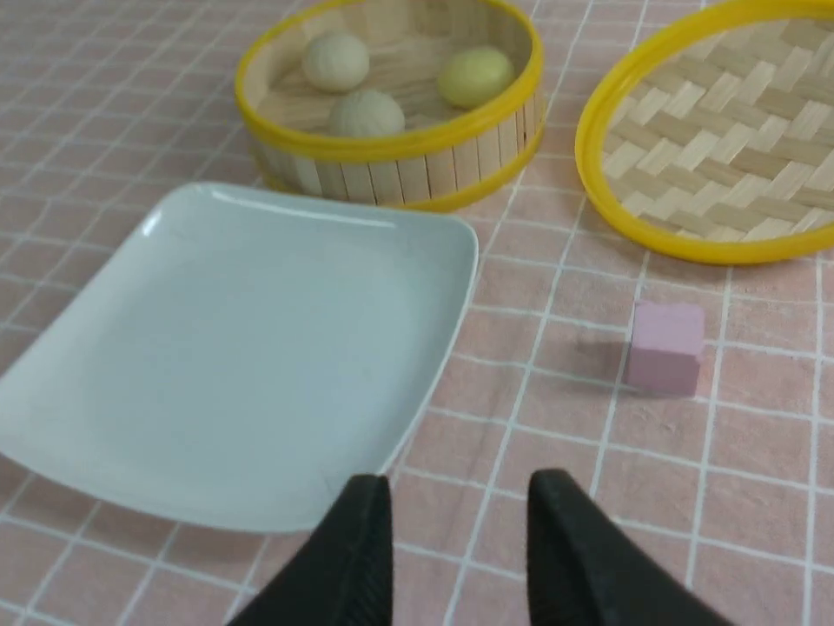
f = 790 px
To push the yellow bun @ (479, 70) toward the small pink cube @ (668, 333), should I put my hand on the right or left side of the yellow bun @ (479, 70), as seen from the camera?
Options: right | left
left

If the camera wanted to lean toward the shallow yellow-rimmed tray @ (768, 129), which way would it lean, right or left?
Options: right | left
right

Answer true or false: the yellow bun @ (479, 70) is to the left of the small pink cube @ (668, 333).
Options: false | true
true

